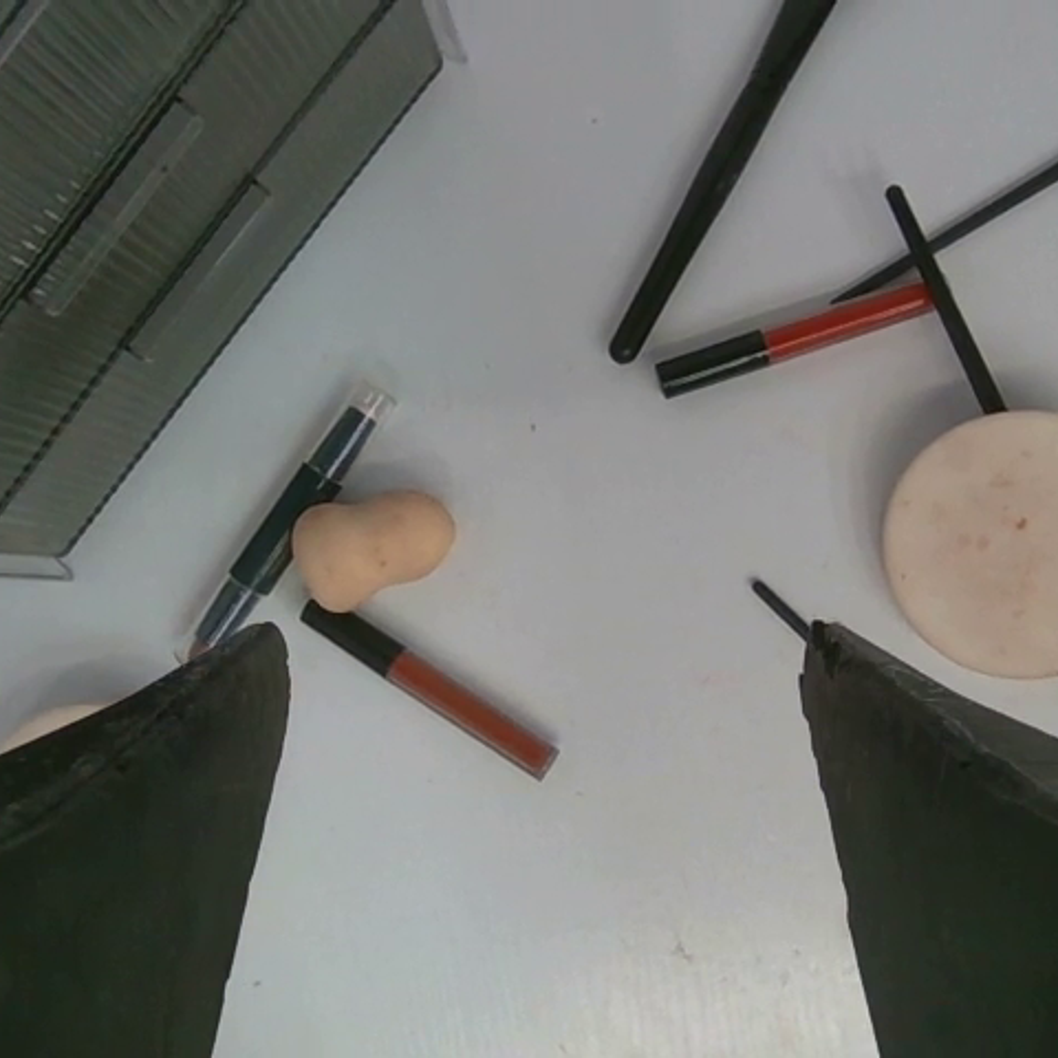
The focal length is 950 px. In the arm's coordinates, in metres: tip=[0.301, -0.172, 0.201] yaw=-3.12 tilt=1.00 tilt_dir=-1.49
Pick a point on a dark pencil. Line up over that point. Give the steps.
Dark pencil: pixel (635, 329)
Where the gripper would land: (600, 643)
Offset right in the picture: about 0.014 m
Offset up in the picture: about 0.111 m
Picture right, in the arm's axes = (cos(yaw), sin(yaw)) = (cos(-3.12), sin(-3.12)) = (-1.000, -0.022)
Picture up, in the arm's axes = (-sin(yaw), cos(yaw)) = (0.022, -1.000)
Move = offset right * picture right + offset up * picture up = 0.014 * (-1.000, -0.022) + 0.111 * (0.022, -1.000) = (-0.012, -0.111) m
Target = tip + move = (0.301, -0.172) + (-0.012, -0.111) = (0.289, -0.283) m
Length of the move = sqrt((-0.012)^2 + (-0.111)^2) = 0.112 m
Lined up before the move (within 0.02 m)? 0.112 >= 0.02, so no
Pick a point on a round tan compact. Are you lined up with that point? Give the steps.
Round tan compact: pixel (1026, 512)
Where the gripper would land: (600, 643)
Offset right in the picture: about 0.138 m
Offset up in the picture: about 0.041 m
Picture right, in the arm's axes = (cos(yaw), sin(yaw)) = (cos(-3.12), sin(-3.12)) = (-1.000, -0.022)
Picture up, in the arm's axes = (-sin(yaw), cos(yaw)) = (0.022, -1.000)
Move = offset right * picture right + offset up * picture up = 0.138 * (-1.000, -0.022) + 0.041 * (0.022, -1.000) = (-0.137, -0.044) m
Target = tip + move = (0.301, -0.172) + (-0.137, -0.044) = (0.164, -0.216) m
Length of the move = sqrt((-0.137)^2 + (-0.044)^2) = 0.144 m
Lined up (within 0.02 m)? 0.144 >= 0.02, so no
